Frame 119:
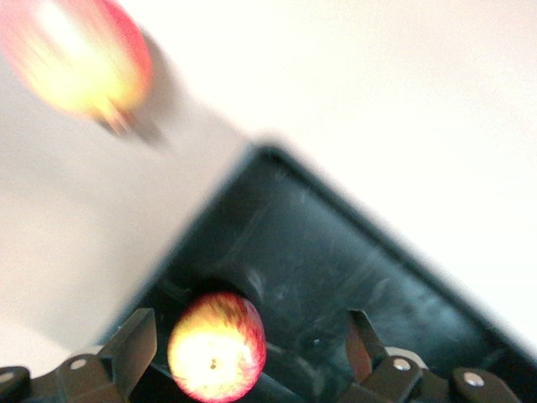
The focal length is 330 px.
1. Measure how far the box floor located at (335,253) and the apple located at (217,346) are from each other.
Approx. 12.2 cm.
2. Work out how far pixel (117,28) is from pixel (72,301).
Approx. 22.7 cm.
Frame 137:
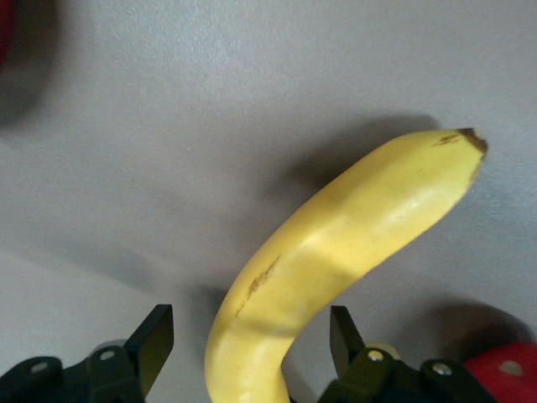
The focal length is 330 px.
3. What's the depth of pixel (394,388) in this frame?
Approx. 10.1 cm.
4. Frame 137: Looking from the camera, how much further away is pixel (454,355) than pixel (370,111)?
Approx. 3.7 cm.
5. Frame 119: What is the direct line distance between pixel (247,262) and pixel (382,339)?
Approx. 14.6 cm.
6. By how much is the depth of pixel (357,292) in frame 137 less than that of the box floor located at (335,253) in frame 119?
10.5 cm.
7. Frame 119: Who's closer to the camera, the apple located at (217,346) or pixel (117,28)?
Pixel (117,28).
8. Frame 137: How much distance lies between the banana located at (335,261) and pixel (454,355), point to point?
Approx. 11.6 cm.
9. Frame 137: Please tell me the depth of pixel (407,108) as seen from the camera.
Approx. 14.3 cm.
